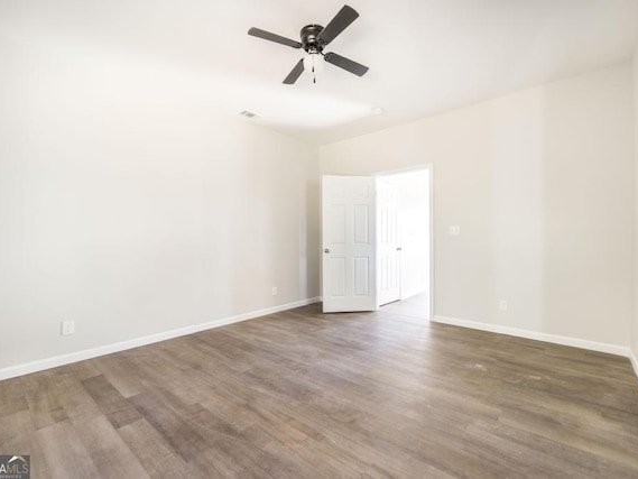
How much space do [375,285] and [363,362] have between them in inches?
79.1

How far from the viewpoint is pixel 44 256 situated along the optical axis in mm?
2678

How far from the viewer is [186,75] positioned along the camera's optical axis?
299 centimetres

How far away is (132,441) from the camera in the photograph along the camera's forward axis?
1.73 m

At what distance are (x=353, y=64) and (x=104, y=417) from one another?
308 centimetres

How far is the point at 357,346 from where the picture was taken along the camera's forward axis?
3.20 m

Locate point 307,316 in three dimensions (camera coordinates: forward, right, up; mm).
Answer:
(4382, -166, -1132)

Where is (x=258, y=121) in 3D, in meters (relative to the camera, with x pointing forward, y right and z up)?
(4.24, -0.86, 1.67)

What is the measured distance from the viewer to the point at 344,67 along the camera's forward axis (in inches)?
95.8

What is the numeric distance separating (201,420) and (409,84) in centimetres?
351

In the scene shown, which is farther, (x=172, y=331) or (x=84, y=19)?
(x=172, y=331)

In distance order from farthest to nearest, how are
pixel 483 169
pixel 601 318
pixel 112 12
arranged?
pixel 483 169
pixel 601 318
pixel 112 12

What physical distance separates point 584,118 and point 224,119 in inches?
159

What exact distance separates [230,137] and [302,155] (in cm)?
142

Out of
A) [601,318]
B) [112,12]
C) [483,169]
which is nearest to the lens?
[112,12]

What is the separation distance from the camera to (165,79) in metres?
3.05

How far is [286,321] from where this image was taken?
416 cm

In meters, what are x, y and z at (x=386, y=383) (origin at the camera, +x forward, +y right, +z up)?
(2.39, 0.54, -1.15)

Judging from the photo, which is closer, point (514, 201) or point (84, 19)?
point (84, 19)

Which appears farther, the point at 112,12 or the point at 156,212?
the point at 156,212

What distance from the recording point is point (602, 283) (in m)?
2.95

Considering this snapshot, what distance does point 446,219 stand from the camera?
394 cm

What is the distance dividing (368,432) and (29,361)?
2.95m
